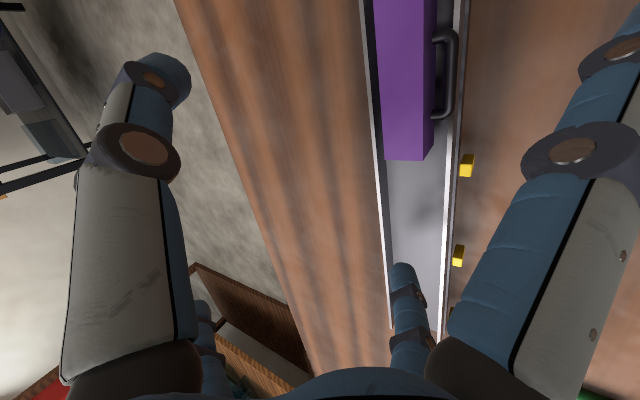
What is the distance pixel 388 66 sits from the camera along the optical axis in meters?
0.123

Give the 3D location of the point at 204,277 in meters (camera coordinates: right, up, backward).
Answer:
(-1.395, -0.936, -2.975)

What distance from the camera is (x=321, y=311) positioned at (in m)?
0.371

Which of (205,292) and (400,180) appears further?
(205,292)

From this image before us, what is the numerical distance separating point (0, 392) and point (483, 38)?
4606 millimetres

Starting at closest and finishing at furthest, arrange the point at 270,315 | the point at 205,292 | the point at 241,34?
1. the point at 241,34
2. the point at 270,315
3. the point at 205,292

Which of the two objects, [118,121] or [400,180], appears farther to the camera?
[400,180]

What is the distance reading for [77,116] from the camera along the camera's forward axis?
2.717m

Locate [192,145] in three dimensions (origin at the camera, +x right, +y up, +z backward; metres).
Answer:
(-0.889, 0.380, -1.717)

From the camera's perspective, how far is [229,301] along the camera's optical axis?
9.545 feet

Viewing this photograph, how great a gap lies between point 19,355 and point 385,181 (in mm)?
4353

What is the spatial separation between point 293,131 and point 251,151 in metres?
0.070

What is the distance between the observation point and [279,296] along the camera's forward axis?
7.181 feet

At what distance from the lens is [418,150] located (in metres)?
0.136

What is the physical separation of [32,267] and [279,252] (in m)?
3.789

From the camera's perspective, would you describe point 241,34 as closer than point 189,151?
Yes

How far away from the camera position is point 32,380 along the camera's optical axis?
270.1cm

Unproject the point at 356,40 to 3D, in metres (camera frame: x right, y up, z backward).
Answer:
(0.024, 0.104, -0.160)

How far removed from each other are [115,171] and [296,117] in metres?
0.179

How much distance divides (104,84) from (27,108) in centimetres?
66.1

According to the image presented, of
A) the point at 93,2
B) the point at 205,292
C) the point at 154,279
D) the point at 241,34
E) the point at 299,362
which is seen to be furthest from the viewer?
the point at 205,292

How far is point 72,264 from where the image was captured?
0.045 m

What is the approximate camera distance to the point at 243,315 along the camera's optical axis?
113.57 inches
